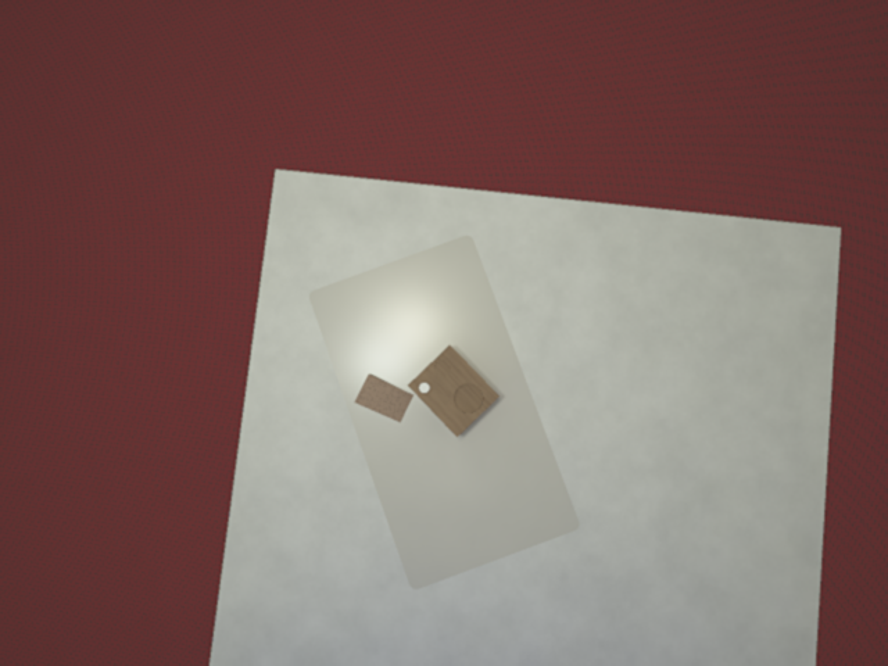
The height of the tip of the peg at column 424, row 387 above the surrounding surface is 0.7 centimeters.
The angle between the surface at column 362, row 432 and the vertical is 89°.
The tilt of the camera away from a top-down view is 4°.
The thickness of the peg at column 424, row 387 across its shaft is 1.4 centimeters.
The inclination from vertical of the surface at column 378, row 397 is 68°.
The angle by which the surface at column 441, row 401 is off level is 0°.
